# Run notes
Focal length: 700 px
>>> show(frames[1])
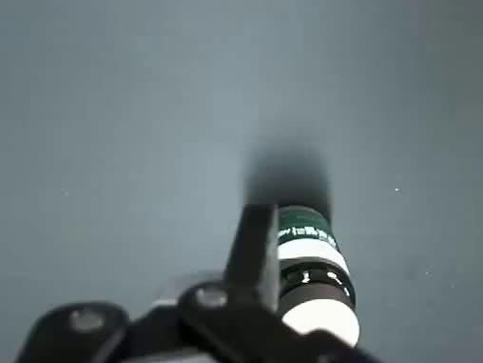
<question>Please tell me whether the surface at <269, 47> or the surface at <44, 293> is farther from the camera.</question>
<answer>the surface at <44, 293></answer>
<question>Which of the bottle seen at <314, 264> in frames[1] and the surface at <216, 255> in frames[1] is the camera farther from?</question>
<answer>the surface at <216, 255> in frames[1]</answer>
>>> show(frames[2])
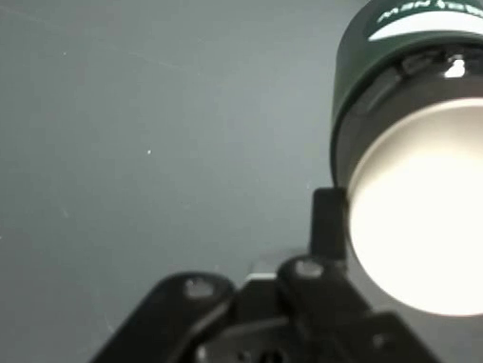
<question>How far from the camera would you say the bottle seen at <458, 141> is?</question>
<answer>5.7 inches</answer>
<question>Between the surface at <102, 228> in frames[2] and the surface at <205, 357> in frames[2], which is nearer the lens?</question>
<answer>the surface at <205, 357> in frames[2]</answer>
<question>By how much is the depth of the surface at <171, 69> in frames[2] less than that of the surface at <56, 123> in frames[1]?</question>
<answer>3.7 inches</answer>
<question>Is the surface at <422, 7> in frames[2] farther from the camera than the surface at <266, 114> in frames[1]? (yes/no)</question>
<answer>no</answer>
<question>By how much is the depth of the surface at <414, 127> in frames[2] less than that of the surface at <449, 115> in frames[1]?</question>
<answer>13.9 inches</answer>
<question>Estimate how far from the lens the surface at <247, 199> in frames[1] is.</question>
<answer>20.4 inches</answer>
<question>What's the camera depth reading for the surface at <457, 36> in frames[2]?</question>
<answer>6.7 inches</answer>
